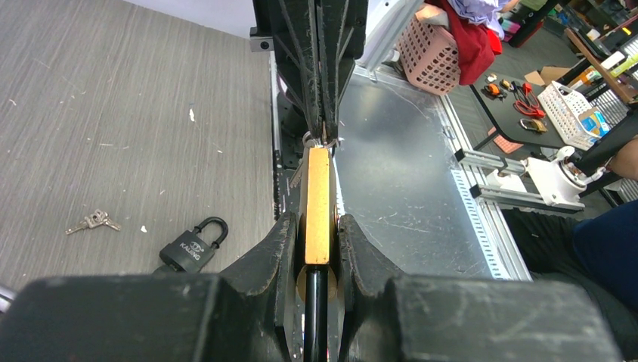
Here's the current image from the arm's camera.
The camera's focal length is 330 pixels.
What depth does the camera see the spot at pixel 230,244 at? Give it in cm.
Measured from the camera, the spot at pixel 230,244 is 49.5 cm away.
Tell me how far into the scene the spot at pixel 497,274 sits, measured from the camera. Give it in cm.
The image puts the spot at pixel 497,274 at a depth of 69.4 cm.
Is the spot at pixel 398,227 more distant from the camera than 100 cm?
no
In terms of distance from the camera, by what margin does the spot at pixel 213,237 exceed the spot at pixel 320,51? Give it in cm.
Relative to the spot at pixel 320,51, the spot at pixel 213,237 is further back by 32.1 cm.
